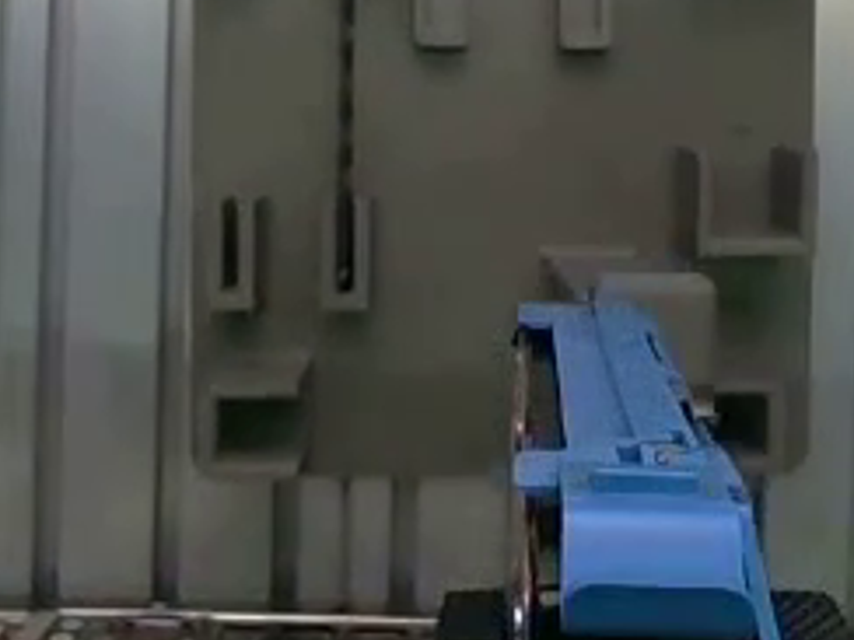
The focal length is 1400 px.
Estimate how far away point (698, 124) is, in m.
0.47
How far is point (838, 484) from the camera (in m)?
0.48
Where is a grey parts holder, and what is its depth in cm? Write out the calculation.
Location: (502, 54)
Edges: (195, 147), (811, 153)
Size in pixels = sqrt((811 - 195)^2 + (153 - 147)^2) = 616 px
Real size ≈ 20.1 cm
Distance from the camera = focal length * real size / size in pixels = 1400 * 20.1 / 616 = 45.7 cm
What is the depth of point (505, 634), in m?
0.14
